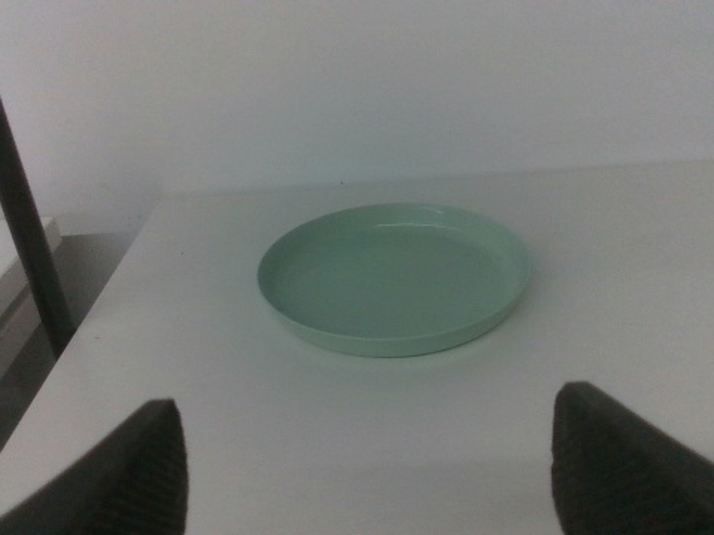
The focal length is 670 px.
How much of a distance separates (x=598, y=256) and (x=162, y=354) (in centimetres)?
31.4

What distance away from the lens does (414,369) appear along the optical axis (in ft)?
1.300

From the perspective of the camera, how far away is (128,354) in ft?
1.417

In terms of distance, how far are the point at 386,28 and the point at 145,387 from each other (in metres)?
0.361

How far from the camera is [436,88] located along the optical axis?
1.983 ft

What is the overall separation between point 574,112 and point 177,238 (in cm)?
37.2

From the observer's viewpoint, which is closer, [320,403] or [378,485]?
[378,485]

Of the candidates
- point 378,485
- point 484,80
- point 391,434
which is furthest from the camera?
point 484,80

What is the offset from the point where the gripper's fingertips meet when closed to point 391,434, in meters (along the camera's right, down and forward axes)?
(0.015, 0.056, 0.230)

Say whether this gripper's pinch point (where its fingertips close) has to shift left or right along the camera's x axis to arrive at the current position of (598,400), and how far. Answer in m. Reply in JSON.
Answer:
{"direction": "right", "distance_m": 0.035}

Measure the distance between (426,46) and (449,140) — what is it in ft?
0.292

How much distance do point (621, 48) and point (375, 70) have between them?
211 mm

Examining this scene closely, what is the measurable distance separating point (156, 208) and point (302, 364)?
30.2 cm

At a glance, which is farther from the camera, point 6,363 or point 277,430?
point 6,363

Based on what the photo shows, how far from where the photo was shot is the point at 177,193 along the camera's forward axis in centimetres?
65.8

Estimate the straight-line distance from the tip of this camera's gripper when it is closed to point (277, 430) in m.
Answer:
0.250

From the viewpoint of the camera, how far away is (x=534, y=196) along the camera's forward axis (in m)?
0.597

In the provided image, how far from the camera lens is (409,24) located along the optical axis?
0.576 m

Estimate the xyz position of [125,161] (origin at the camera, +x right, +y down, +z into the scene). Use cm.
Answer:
(-22.0, -10.1, 64.1)

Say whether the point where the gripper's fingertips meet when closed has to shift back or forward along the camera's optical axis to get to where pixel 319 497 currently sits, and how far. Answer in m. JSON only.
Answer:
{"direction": "forward", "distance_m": 0.197}

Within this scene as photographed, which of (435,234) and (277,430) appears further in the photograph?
(435,234)

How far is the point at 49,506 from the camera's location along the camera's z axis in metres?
0.082

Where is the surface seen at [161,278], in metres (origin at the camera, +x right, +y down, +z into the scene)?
(-0.150, 0.009, 0.516)

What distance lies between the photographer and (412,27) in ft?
1.893

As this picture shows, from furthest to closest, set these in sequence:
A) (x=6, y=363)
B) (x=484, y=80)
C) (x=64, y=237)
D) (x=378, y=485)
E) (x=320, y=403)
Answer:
1. (x=64, y=237)
2. (x=484, y=80)
3. (x=6, y=363)
4. (x=320, y=403)
5. (x=378, y=485)

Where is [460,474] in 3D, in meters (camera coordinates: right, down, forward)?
(0.049, 0.099, 0.323)

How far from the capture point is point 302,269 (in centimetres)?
50.4
